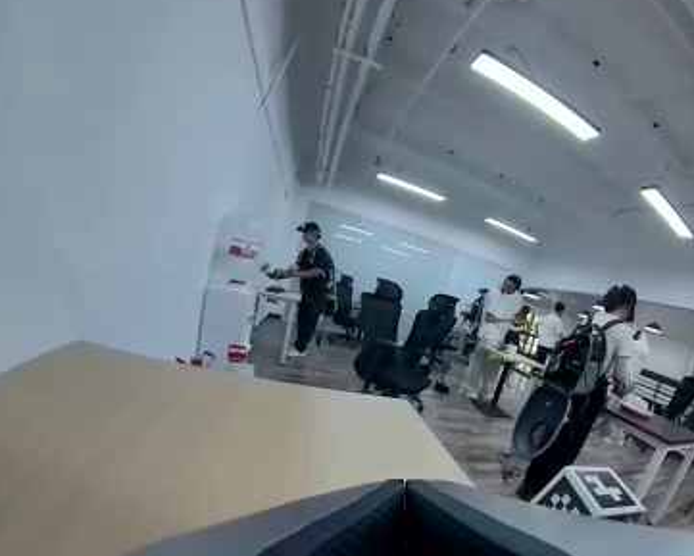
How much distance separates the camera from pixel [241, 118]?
162.8 centimeters.
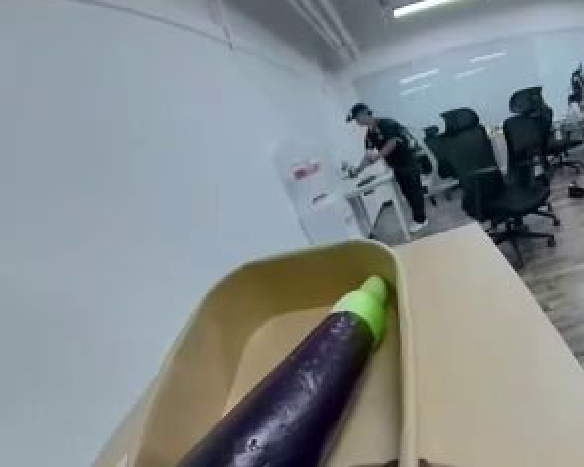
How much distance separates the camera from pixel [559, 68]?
339.3 centimeters.
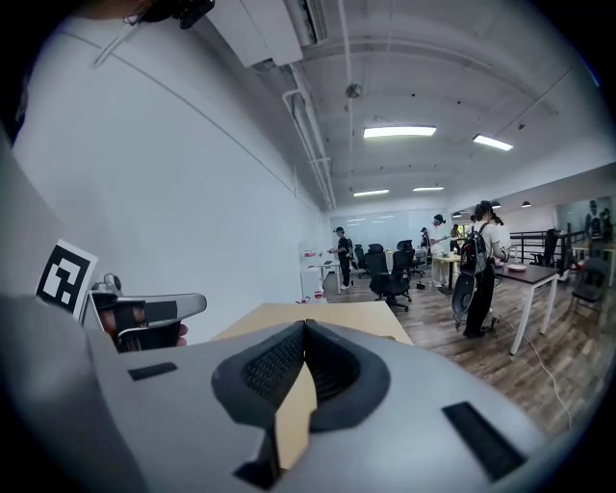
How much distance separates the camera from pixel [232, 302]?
84.7 centimeters.
